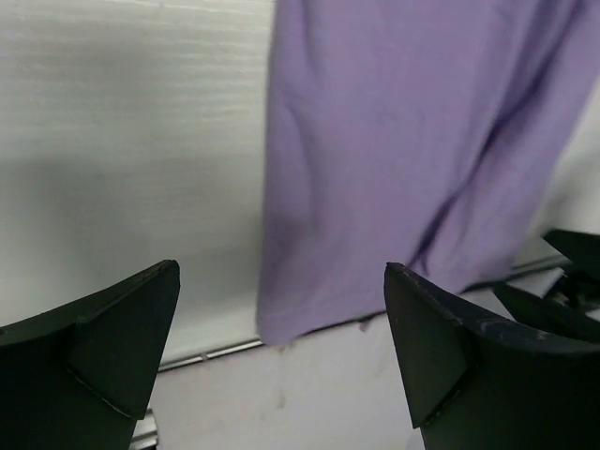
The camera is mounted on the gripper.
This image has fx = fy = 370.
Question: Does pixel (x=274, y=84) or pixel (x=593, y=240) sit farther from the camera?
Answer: pixel (x=593, y=240)

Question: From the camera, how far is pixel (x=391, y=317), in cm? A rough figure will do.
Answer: 14

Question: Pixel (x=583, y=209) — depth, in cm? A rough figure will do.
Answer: 32

